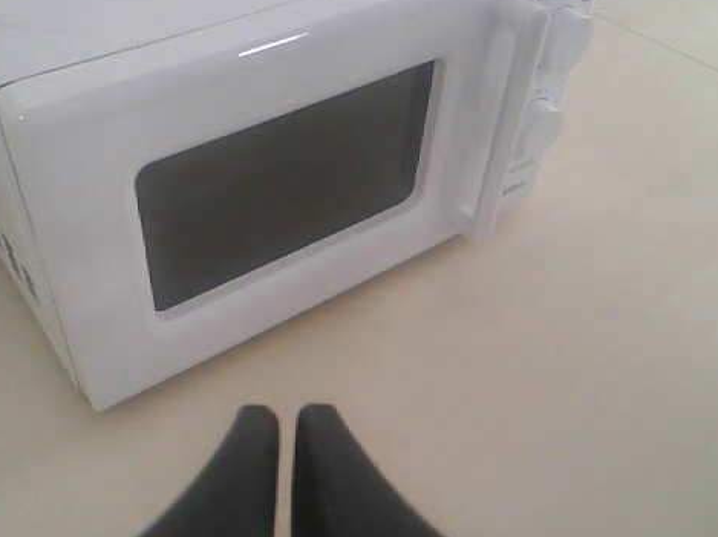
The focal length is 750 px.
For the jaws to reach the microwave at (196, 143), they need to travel 2 inches left, 0 inches up and 12 inches forward.
